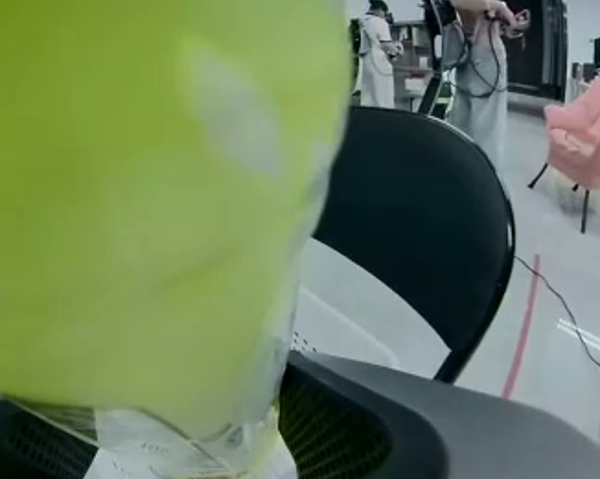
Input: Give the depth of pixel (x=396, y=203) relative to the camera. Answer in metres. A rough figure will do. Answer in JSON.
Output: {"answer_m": 0.32}
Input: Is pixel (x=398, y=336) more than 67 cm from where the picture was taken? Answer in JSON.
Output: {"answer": false}
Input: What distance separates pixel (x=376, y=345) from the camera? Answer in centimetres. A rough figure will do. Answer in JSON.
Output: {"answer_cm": 26}
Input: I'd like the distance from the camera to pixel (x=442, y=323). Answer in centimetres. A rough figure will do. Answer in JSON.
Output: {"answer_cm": 28}
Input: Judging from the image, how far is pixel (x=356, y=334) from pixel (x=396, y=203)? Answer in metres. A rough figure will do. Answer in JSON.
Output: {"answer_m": 0.14}
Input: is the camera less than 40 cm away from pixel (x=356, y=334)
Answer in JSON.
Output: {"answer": true}
